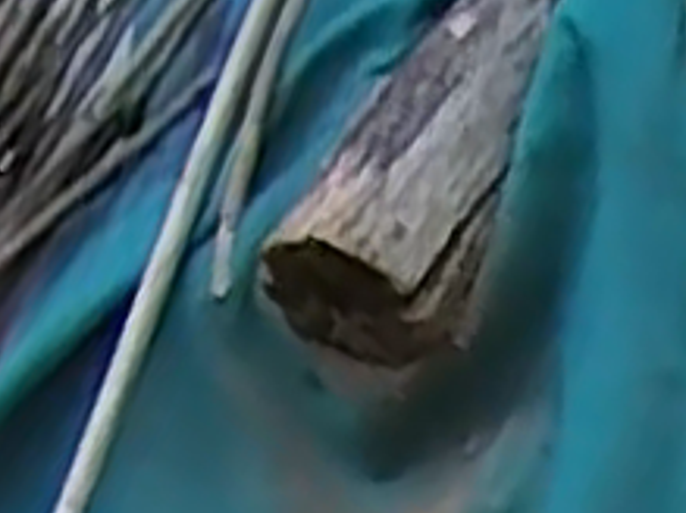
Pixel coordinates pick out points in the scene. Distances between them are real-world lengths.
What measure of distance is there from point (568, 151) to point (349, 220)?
0.539 feet

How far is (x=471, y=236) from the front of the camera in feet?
4.327

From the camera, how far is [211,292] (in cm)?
143.5

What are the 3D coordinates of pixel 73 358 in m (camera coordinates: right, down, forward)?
(-0.206, 0.079, 1.489)

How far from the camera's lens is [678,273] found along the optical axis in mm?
1239

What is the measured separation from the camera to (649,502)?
1222 millimetres

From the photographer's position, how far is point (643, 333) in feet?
4.109

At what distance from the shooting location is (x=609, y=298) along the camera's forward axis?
127.7cm

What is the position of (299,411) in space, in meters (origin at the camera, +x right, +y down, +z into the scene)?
(-0.033, 0.117, 1.429)

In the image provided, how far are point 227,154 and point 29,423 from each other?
0.851 ft

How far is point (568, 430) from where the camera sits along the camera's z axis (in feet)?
4.188

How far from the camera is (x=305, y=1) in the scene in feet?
5.219

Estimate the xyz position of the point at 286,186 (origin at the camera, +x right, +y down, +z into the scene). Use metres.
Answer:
(-0.042, -0.053, 1.441)

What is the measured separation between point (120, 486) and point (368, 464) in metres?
0.187

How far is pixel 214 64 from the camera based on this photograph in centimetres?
168.3
